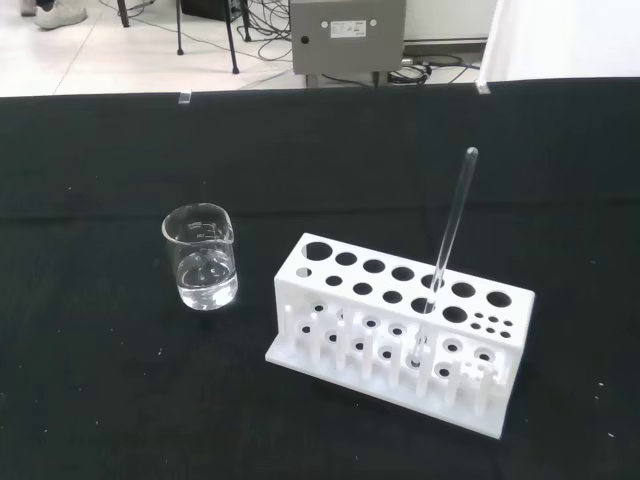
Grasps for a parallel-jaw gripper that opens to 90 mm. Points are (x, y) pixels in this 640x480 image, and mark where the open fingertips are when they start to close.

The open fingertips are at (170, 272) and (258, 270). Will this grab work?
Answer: No

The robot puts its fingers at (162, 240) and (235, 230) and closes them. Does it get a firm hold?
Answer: Yes

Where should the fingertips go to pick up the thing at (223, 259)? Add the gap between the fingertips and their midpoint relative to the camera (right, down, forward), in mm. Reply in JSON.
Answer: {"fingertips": [[156, 252], [242, 237]], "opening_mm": 88, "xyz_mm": [-128, 4, 635]}

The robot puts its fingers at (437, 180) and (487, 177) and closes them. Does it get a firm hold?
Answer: Yes

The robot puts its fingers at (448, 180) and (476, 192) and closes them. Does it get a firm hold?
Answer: Yes

